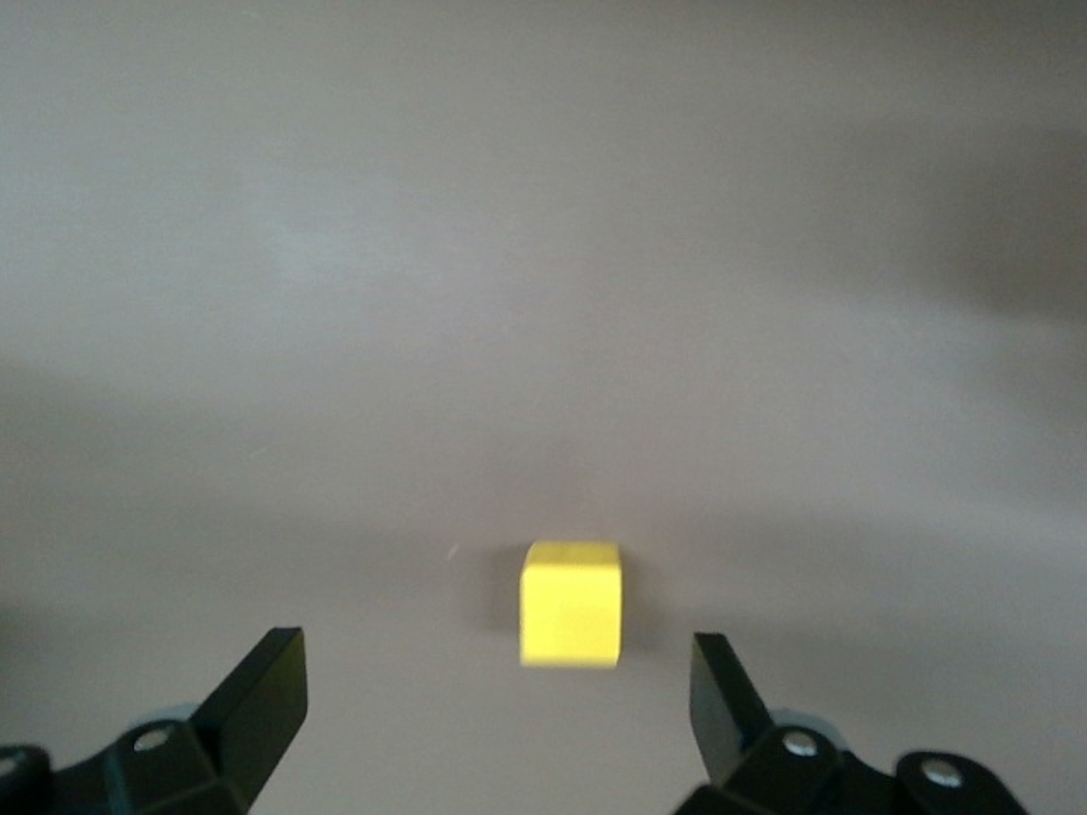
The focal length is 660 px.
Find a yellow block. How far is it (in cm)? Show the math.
Position in the image: (571, 578)
Endpoints: (520, 604), (620, 604)
Size in pixels = 620 − 520 = 100 px
Physical size ≈ 5.0 cm
Depth = focal length × physical size / size in pixels = 660 × 5.0 / 100 = 33.0 cm
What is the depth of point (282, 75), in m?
0.376
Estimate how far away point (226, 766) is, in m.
0.114
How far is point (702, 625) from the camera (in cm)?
37.5
